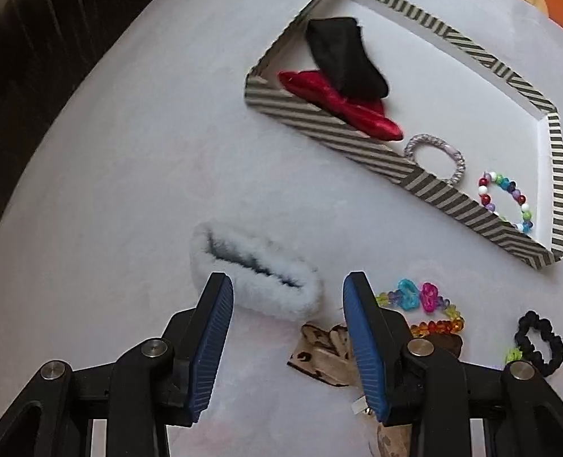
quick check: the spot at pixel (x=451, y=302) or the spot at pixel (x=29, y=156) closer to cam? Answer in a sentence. It looks like the spot at pixel (x=451, y=302) is nearer.
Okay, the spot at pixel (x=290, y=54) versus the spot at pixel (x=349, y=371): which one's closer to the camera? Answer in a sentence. The nearer one is the spot at pixel (x=349, y=371).
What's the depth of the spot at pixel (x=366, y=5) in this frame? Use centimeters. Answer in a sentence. It's about 34.8 cm away.
